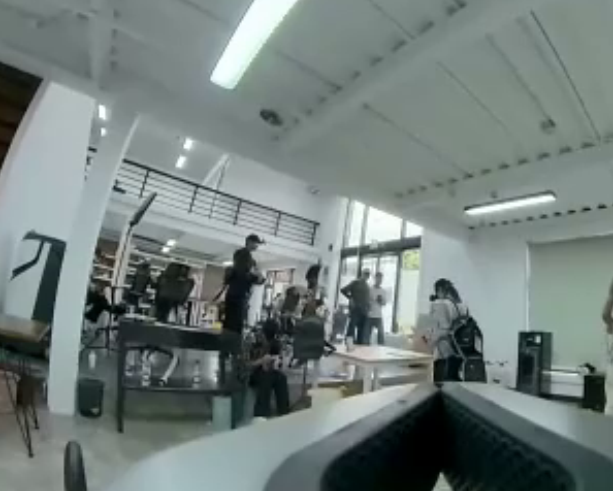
Looking at this photo, what's the depth of point (292, 135)? I need it in centimeters. Format: JSON -> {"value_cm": 321}
Which is more close to camera, point (327, 155) or point (164, 112)? Format: JSON -> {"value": "point (164, 112)"}
Could you estimate how far point (525, 62) is from the camera? I need it in centimeters. Format: JSON -> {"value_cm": 155}
